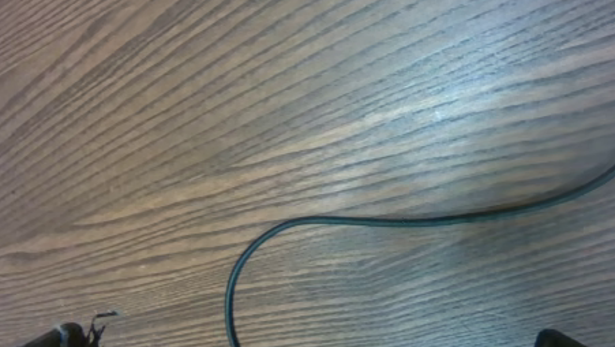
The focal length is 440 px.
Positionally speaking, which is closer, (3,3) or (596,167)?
(596,167)

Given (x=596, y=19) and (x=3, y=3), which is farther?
(x=3, y=3)

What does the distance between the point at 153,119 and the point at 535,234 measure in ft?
0.749

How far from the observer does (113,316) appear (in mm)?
310

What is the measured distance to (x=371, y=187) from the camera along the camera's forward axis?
0.235 meters

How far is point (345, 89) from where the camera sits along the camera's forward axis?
0.773ft

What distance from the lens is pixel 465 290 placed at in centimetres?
22.2

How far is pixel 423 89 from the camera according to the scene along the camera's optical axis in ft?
0.726

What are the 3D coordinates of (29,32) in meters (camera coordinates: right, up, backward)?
(-0.194, 0.098, -0.314)

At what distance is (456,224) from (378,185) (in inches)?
1.74

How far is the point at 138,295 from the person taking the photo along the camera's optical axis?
0.985 feet

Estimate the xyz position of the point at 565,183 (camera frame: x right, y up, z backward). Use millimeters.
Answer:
(120, -5, -201)

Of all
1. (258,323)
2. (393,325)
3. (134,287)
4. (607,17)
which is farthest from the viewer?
(134,287)

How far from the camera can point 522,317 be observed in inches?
8.37

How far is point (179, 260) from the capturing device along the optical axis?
0.935 ft

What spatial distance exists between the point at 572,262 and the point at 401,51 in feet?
0.429

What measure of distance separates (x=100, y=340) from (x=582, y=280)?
12.21 inches

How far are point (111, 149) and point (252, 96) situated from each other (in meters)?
0.111

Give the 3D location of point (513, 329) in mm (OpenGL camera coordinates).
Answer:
(103, -78, -215)

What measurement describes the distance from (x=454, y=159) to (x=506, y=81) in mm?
43

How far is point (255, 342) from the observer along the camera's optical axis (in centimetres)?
27.0

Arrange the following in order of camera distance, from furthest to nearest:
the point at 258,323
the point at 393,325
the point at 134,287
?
the point at 134,287
the point at 258,323
the point at 393,325
